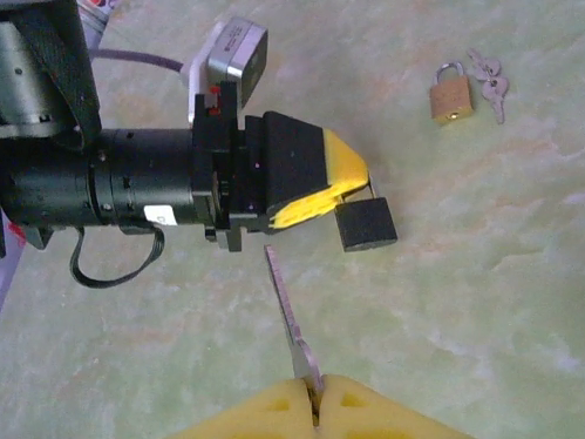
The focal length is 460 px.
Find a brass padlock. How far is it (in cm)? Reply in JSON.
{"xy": [451, 96], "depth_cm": 28.2}
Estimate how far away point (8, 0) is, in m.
0.191
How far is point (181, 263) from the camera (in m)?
0.412
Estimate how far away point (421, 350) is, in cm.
24.9
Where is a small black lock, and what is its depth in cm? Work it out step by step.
Location: (365, 224)
Opposite edges: (339, 229), (392, 218)
Size in the image = sqrt((392 - 339)^2 + (229 - 218)^2) = 54 px
Real size: about 3.3 cm
Depth = focal length * real size / size in the image = 460 * 3.3 / 54 = 28.1 cm
